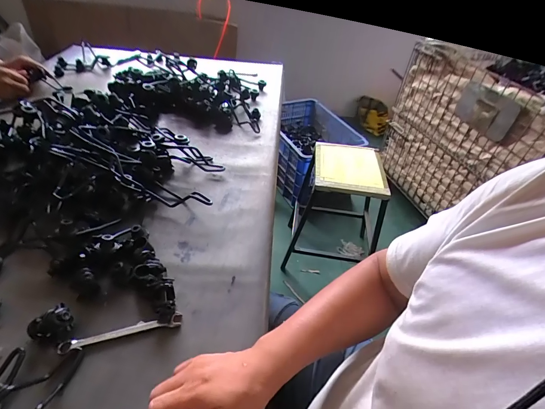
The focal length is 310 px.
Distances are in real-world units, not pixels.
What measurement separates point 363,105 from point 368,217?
134.8 centimetres

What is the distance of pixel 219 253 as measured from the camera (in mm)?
578

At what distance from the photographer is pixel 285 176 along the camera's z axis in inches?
68.72

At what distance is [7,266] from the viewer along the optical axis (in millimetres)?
531

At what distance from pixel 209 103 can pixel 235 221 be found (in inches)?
16.21

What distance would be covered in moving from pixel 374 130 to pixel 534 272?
245.4 cm

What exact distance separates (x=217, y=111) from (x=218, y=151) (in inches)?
5.42

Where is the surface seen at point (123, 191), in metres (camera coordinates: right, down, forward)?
(-0.312, -0.027, 0.649)

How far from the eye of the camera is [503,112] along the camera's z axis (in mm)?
1126

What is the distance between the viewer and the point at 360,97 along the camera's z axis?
2.556 metres

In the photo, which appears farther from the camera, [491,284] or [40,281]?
[40,281]

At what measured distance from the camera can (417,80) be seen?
1.529 metres

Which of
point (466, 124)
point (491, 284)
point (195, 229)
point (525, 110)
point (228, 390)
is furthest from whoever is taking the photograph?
point (466, 124)

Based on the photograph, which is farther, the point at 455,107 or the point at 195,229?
the point at 455,107

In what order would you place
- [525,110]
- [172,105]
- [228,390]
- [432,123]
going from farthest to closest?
1. [432,123]
2. [525,110]
3. [172,105]
4. [228,390]

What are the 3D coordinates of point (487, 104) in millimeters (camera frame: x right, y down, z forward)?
(800, -372, 1158)

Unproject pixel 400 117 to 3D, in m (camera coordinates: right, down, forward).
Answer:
(0.690, -0.470, 1.676)

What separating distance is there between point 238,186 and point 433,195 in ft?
3.905

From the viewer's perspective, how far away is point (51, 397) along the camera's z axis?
1.299ft

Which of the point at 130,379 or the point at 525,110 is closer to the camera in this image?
the point at 130,379

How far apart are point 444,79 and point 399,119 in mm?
318

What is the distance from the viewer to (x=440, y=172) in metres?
1.461

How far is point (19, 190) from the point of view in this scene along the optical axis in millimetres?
619
